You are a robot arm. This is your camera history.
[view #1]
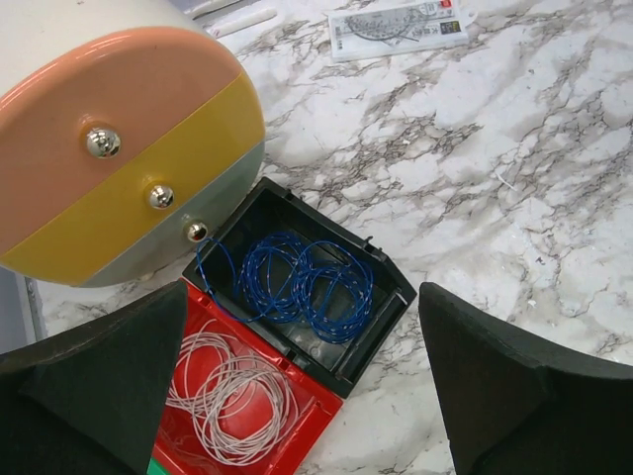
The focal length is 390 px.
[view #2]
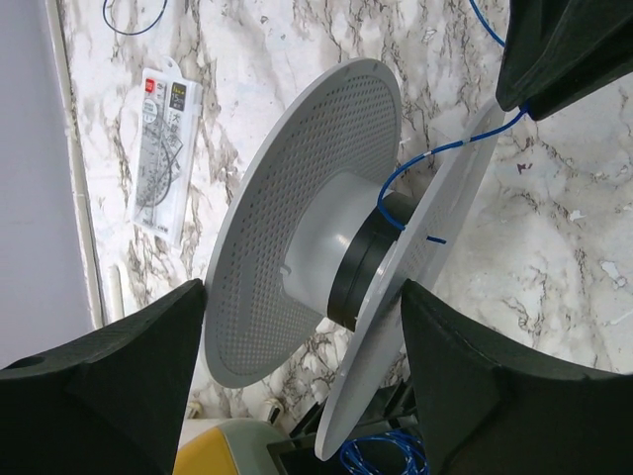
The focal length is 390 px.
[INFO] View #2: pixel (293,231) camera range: 17 cm
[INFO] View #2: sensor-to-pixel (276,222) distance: 16 cm
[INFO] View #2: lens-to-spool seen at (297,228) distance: 17 cm
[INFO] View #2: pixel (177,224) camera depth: 43 cm
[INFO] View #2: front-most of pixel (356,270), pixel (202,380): Pixel (356,270)
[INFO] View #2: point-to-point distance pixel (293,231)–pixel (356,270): 3 cm
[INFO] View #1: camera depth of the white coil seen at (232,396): 38 cm
